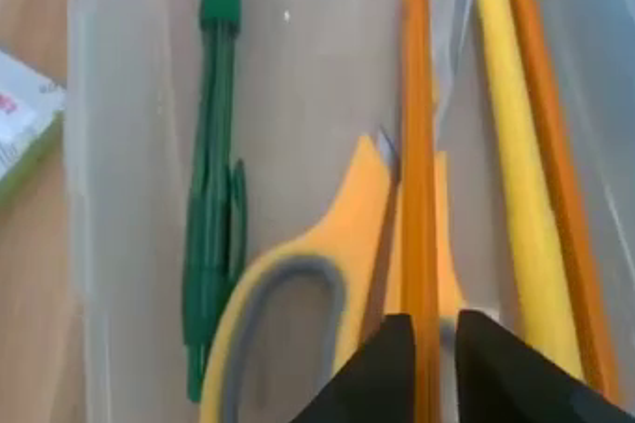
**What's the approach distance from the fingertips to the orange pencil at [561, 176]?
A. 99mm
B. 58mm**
B. 58mm

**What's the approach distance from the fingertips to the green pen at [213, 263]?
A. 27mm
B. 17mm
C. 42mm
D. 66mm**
C. 42mm

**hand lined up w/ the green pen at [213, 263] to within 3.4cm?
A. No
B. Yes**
A. No

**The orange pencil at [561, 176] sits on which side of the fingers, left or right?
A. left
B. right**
B. right

